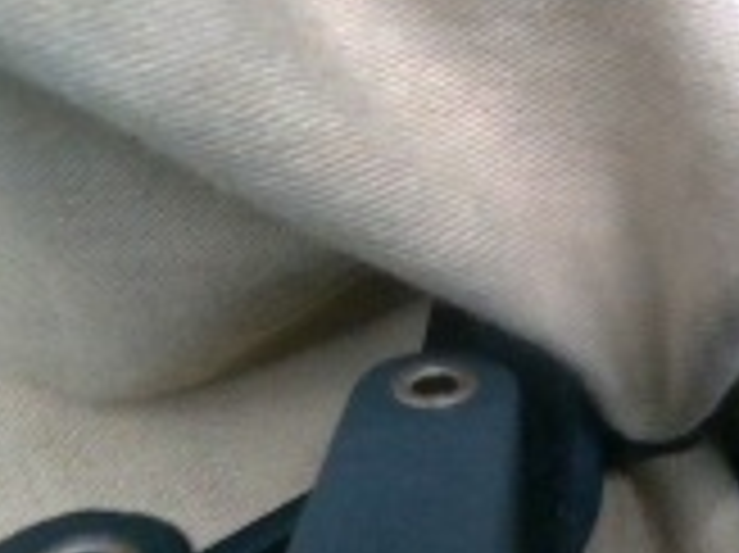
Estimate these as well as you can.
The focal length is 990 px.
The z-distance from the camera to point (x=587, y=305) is 9 cm.
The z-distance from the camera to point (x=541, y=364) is 9 cm.
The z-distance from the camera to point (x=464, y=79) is 9 cm.
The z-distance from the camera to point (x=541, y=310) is 8 cm.
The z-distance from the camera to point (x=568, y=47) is 8 cm.
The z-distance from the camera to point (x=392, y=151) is 8 cm.
